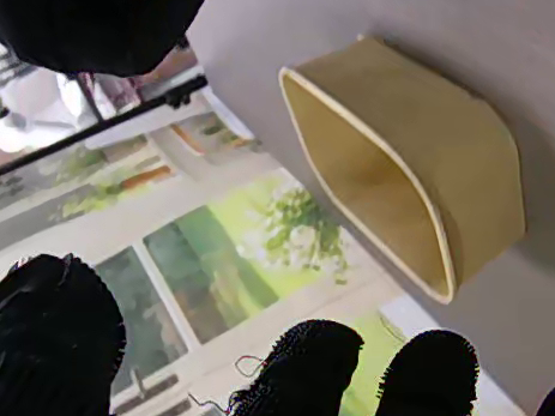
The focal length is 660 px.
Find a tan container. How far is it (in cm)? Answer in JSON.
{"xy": [403, 137], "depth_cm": 32.2}
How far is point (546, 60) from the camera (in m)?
0.270
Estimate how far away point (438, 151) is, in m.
0.322
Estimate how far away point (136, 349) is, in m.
0.684
